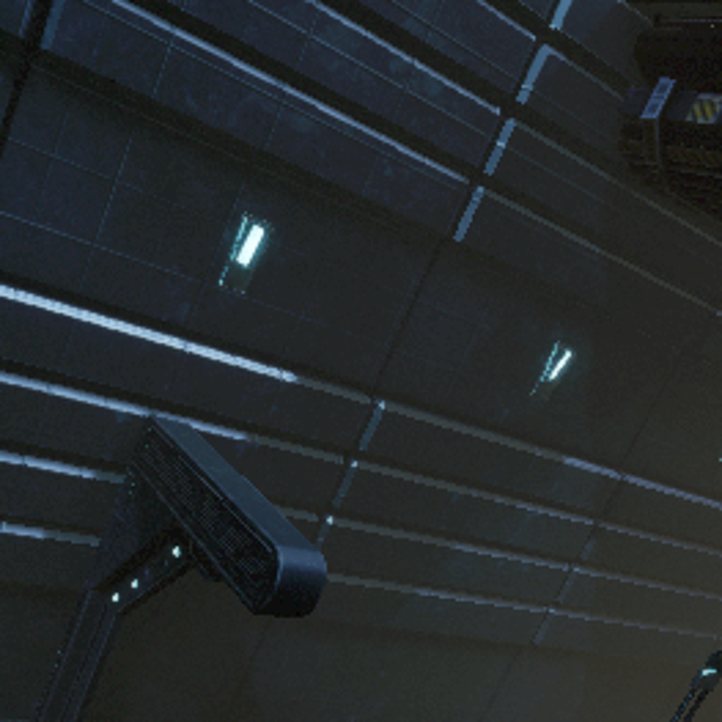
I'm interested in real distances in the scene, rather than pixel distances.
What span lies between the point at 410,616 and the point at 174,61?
31.1 feet

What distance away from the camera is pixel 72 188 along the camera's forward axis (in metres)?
9.58

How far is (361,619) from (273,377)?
190 inches

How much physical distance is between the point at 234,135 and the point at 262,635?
7.56m

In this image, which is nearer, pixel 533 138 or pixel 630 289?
pixel 533 138

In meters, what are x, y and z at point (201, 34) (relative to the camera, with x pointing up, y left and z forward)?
(3.50, 1.81, 9.91)

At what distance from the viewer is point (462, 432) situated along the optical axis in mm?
13882

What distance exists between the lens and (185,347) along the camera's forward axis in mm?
10762

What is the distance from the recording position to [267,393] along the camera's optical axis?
38.2 ft

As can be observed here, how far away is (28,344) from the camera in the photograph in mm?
9590

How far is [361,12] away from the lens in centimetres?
1076

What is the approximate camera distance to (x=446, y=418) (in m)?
14.0

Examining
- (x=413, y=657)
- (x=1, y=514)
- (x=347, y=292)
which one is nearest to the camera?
(x=1, y=514)

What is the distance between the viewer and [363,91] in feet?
36.2

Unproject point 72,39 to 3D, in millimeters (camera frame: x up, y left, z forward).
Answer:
(3193, 2953, 8950)

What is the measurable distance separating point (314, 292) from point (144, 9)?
401 cm

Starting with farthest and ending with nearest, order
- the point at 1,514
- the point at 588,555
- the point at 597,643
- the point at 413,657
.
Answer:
the point at 597,643
the point at 588,555
the point at 413,657
the point at 1,514

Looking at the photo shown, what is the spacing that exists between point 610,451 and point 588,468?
0.71 m

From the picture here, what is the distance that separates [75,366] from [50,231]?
1.55 m

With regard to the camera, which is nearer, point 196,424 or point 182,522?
point 182,522

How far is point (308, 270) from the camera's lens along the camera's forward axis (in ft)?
38.2

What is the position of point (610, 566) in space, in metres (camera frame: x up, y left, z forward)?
(-4.03, -4.63, 17.37)

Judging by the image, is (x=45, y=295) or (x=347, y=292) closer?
(x=45, y=295)
